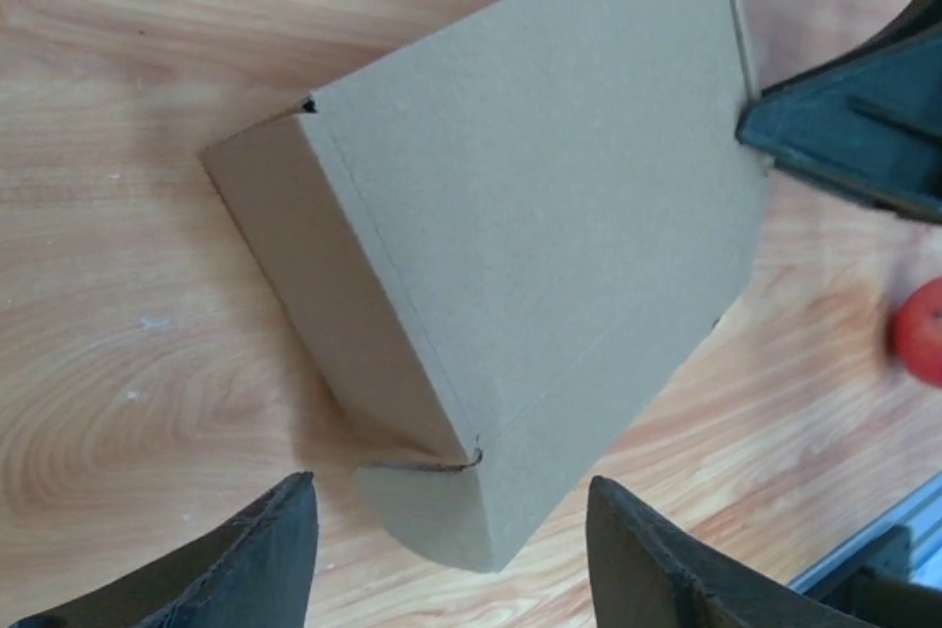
How far apart sideways are the gripper tips and the cardboard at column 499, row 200, and in what direction?

right: 1.2 centimeters

The cardboard — depth?

around 18.0 centimeters

